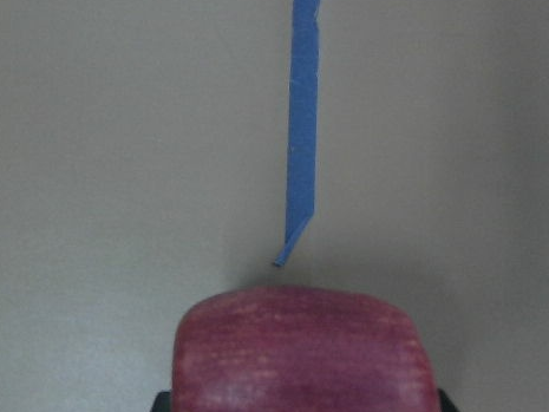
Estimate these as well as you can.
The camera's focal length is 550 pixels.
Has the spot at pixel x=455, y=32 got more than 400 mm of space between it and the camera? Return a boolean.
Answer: false
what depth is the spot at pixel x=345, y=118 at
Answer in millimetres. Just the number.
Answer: 200
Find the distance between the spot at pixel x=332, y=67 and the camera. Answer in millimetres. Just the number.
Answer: 202
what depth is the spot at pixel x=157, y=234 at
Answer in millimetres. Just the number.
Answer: 198
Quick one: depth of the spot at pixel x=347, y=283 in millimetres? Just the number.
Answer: 194
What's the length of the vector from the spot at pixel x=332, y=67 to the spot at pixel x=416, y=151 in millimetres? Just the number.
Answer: 43
